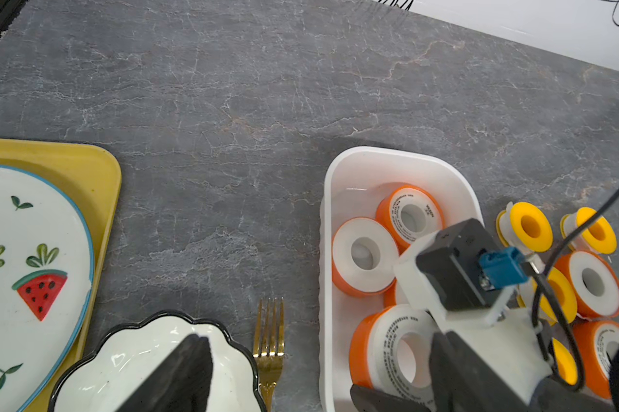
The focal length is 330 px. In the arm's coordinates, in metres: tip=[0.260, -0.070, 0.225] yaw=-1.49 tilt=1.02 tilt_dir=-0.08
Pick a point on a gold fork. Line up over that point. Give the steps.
Gold fork: at (269, 333)
Where the gripper would land: (257, 358)
Offset right in the image ≈ 0.014 m
Offset up in the image ≈ 0.019 m
Image right, in the arm's axes = (cos(yaw), sin(yaw)) = (cos(-1.49), sin(-1.49)) = (0.081, -0.997)
Image up, in the arm's axes = (-sin(yaw), cos(yaw)) = (0.997, 0.081)
Move = offset right × image right + offset up × image up = 0.014 × (0.081, -0.997) + 0.019 × (0.997, 0.081) = (0.020, -0.012) m
New position = tip + move = (0.260, -0.070) + (0.020, -0.012) = (0.280, -0.082) m
Length of the move = √(0.020² + (-0.012)²) = 0.023 m
Already lined up (within 0.02 m)? 0.023 ≥ 0.02, so no
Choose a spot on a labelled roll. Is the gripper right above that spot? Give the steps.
Labelled roll: at (366, 254)
Where the gripper would land: (257, 358)
Offset right in the image ≈ 0.105 m
Offset up in the image ≈ 0.088 m
Image right, in the arm's axes = (cos(yaw), sin(yaw)) = (cos(-1.49), sin(-1.49)) = (0.081, -0.997)
Image up, in the arm's axes = (-sin(yaw), cos(yaw)) = (0.997, 0.081)
Move = offset right × image right + offset up × image up = 0.105 × (0.081, -0.997) + 0.088 × (0.997, 0.081) = (0.096, -0.098) m
New position = tip + move = (0.260, -0.070) + (0.096, -0.098) = (0.356, -0.168) m
Length of the move = √(0.096² + (-0.098)²) = 0.137 m
Lined up (within 0.02 m)? 0.137 ≥ 0.02, so no
